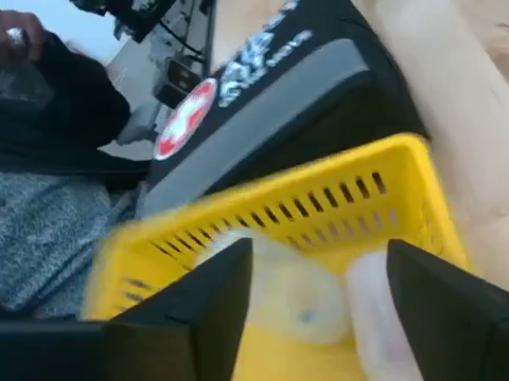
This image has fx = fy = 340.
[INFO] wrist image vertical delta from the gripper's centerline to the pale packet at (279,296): 4 cm down
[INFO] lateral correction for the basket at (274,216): Left
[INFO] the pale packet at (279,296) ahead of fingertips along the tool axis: 2 cm
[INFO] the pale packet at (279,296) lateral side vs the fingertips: Left
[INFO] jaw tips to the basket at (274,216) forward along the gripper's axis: 6 cm
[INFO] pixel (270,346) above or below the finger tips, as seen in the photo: Below
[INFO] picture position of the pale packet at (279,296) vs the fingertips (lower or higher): Lower
